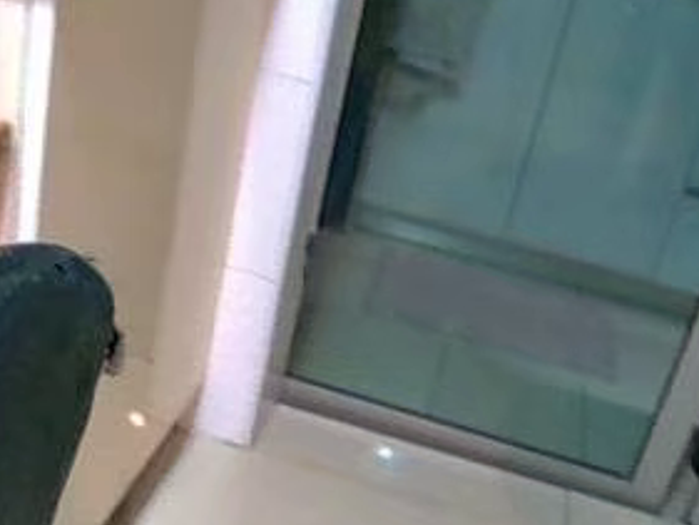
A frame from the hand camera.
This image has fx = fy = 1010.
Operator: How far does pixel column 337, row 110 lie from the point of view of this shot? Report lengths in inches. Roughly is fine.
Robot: Close to 49 inches.
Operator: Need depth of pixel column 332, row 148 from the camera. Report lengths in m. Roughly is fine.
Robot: Roughly 1.28 meters from the viewpoint.
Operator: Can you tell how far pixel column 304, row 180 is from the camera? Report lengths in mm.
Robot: About 1202 millimeters.
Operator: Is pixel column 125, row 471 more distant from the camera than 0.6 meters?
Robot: yes
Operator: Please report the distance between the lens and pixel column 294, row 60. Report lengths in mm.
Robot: 1136 millimeters.
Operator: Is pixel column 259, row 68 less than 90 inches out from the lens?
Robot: yes
